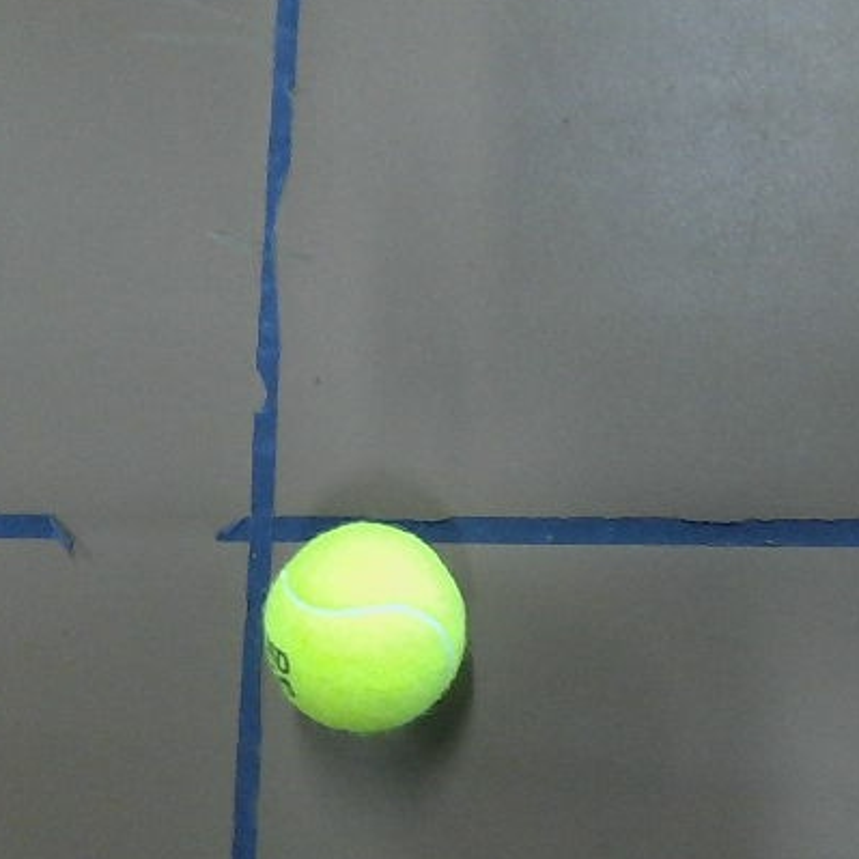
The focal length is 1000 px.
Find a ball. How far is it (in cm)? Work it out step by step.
Pixel: (362, 608)
Edges: (318, 537), (410, 720)
Apparent size = sqrt((410 - 318)**2 + (720 - 537)**2) = 205 px
Physical size ~ 6.7 cm
Distance from the camera = focal length * physical size / apparent size = 1000 * 6.7 / 205 = 32.7 cm
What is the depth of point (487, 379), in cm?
37.6
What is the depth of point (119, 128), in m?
0.415
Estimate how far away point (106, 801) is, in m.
0.386
